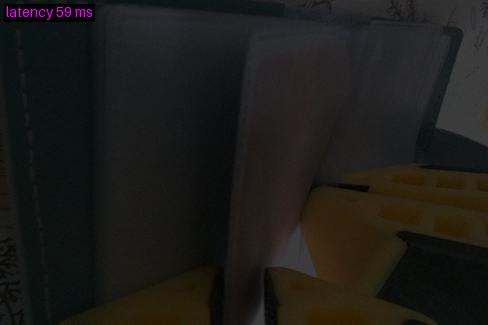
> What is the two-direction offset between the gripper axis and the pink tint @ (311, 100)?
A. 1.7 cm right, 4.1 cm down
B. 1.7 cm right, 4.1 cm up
B. 1.7 cm right, 4.1 cm up
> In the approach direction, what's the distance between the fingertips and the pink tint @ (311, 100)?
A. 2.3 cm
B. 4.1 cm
A. 2.3 cm
